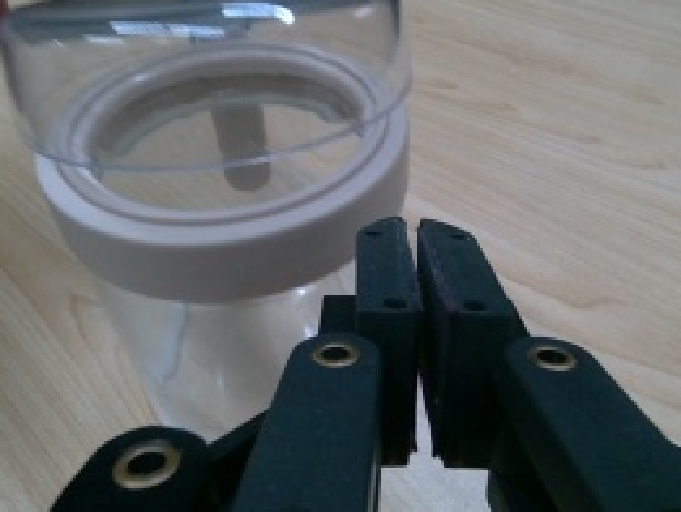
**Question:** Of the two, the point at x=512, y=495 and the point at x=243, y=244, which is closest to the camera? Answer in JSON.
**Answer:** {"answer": "point at x=512, y=495"}

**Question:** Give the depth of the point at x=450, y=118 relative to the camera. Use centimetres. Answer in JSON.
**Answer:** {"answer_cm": 29.3}

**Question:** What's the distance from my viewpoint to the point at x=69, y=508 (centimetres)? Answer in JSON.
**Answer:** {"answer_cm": 5.3}

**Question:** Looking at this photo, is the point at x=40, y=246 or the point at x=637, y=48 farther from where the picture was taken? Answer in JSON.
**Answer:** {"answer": "point at x=637, y=48"}

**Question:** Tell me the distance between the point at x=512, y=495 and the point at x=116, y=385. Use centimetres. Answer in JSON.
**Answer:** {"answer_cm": 15.0}

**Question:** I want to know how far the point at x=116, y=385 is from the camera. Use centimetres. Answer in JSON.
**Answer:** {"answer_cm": 18.7}

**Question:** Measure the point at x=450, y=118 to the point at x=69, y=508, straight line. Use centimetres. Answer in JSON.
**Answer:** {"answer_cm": 27.1}

